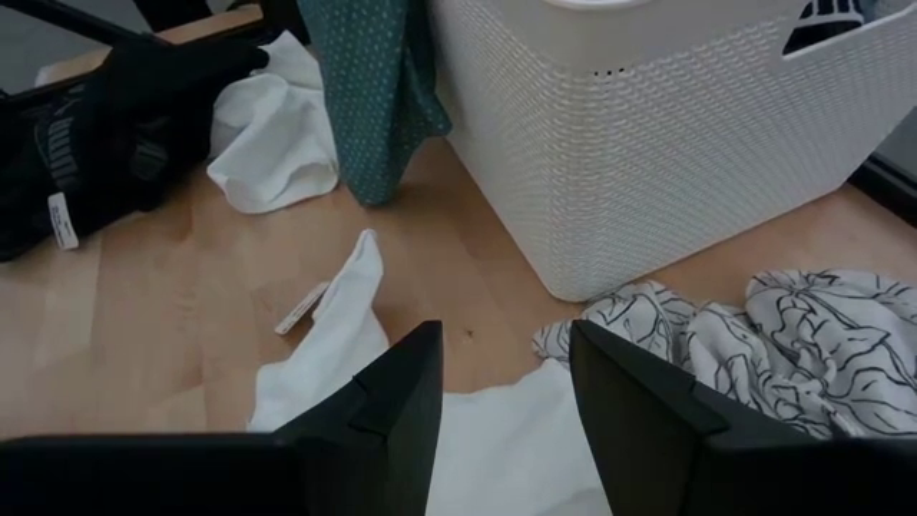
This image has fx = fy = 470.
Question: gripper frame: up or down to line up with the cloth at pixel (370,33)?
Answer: Up

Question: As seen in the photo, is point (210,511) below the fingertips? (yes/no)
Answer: Yes

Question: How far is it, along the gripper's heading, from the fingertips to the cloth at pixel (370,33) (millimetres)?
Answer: 232 mm

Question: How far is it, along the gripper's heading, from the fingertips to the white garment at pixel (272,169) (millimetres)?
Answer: 353 mm

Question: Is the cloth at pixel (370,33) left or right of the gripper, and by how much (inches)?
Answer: 2.8 in left

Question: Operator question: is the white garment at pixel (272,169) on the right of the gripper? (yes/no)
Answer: No

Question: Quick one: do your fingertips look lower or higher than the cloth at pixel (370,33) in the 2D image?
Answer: Lower

